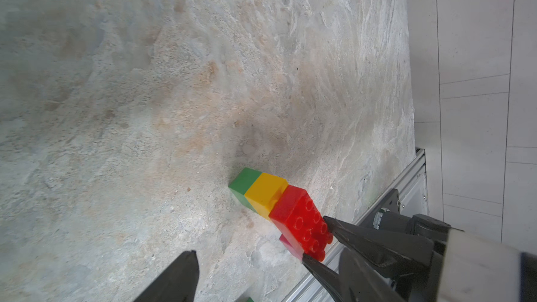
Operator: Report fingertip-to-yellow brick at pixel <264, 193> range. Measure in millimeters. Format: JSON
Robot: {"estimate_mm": 99}
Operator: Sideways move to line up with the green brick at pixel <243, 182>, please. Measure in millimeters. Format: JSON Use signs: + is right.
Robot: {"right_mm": -28}
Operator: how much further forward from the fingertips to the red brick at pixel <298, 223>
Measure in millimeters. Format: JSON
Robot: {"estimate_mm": 60}
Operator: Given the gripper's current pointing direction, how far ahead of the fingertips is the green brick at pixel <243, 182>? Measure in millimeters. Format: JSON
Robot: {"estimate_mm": 122}
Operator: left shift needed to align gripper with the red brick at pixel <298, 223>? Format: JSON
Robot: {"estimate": false}
